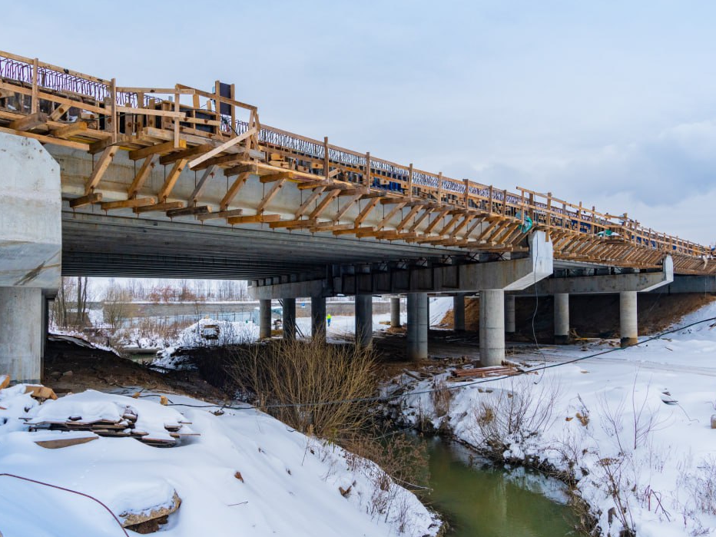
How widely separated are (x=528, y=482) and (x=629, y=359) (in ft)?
50.1

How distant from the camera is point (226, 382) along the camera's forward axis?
25.6 metres

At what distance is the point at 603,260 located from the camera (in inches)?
1261

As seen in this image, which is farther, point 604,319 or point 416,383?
point 604,319

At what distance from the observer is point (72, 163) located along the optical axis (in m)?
11.6

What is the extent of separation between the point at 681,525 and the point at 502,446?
23.2 feet

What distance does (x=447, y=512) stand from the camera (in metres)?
13.5

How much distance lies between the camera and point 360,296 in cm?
3379

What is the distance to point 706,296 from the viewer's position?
4549 cm

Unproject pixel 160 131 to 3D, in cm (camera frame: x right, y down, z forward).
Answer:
(-379, -262, 1060)

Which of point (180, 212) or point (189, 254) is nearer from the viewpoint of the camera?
point (180, 212)

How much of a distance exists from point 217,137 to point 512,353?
1005 inches

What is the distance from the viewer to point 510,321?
4804 centimetres

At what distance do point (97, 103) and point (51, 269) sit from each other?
3.53m

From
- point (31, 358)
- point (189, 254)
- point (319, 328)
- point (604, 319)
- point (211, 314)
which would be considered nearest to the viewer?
point (31, 358)

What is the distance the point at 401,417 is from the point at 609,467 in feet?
30.5

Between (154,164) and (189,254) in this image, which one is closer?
(154,164)

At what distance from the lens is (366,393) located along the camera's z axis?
60.4ft

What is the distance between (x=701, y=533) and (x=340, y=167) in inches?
482

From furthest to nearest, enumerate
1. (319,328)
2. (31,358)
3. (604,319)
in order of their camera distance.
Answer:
(604,319), (319,328), (31,358)

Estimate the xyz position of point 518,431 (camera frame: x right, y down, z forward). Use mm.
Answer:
(5308, 5414, 18373)

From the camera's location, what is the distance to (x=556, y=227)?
2523 centimetres

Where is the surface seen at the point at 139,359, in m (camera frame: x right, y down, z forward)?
(-15.54, 6.50, 38.66)
